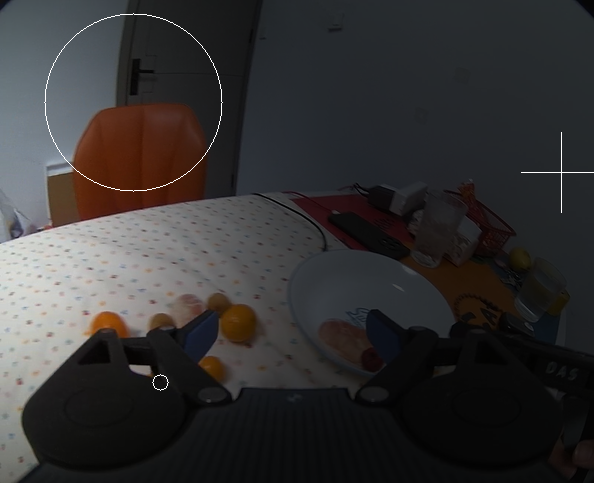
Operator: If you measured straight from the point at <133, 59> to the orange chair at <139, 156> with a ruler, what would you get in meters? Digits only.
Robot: 0.969
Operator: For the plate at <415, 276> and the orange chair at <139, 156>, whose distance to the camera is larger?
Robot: orange chair
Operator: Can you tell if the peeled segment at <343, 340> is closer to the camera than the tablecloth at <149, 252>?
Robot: yes
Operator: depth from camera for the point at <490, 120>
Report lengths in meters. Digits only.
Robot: 0.567
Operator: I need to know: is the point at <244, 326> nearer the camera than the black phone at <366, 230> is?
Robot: yes
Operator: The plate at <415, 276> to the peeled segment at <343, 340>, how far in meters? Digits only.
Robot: 0.160
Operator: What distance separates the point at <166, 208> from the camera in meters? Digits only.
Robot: 0.485
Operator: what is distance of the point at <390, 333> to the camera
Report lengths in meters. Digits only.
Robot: 0.115
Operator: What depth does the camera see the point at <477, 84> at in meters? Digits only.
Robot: 0.559
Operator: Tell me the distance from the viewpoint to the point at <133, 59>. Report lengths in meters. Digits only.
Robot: 1.152
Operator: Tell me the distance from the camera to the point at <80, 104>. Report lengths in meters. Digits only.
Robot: 1.113
